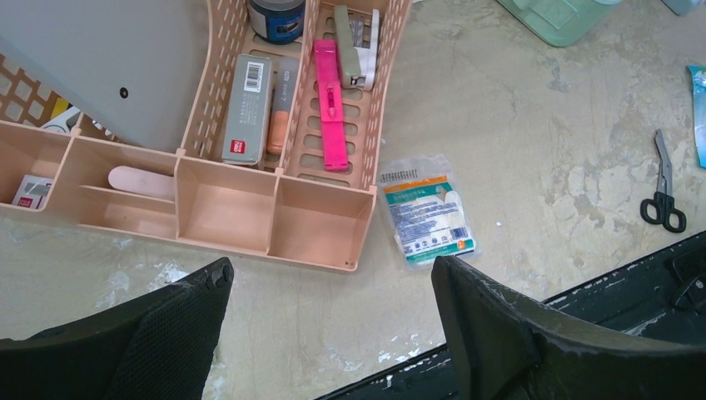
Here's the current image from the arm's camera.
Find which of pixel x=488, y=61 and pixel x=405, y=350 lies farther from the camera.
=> pixel x=488, y=61
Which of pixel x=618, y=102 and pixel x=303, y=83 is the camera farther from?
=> pixel x=618, y=102
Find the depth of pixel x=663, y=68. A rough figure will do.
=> 53 centimeters
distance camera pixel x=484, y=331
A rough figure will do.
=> 11 centimeters
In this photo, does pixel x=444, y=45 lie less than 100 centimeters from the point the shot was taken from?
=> yes
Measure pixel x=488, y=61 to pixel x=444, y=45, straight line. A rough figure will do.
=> 6 centimeters
